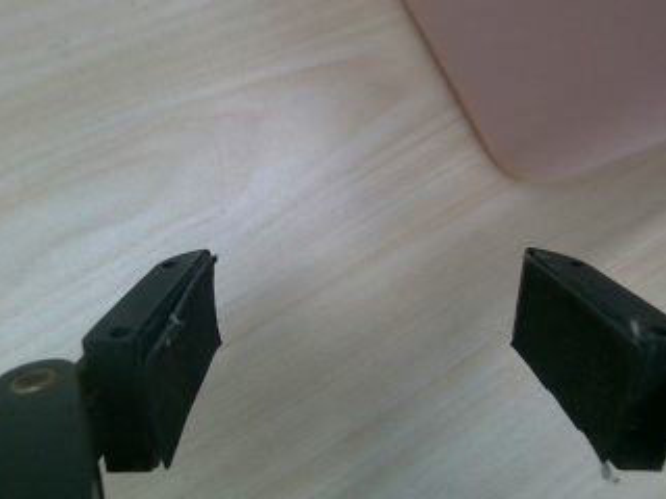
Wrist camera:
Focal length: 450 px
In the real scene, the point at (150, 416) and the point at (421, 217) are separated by 11.7cm, point to point.
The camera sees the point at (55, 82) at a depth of 13.9cm.
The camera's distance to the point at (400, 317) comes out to 15.5cm.
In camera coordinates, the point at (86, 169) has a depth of 13.8cm.
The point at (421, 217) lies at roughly 16.2cm from the camera.
